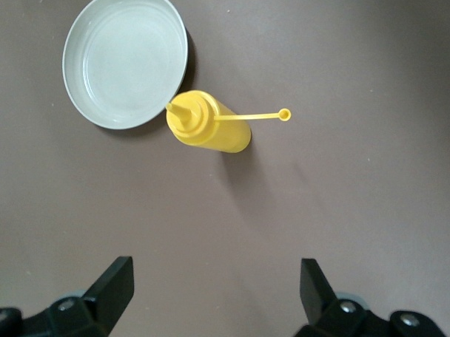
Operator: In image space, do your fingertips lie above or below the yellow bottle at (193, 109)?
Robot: Below
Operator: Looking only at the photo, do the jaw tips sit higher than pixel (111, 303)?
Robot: Yes
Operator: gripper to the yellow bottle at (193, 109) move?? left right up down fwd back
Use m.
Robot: Left 0.025m, up 0.092m and forward 0.079m
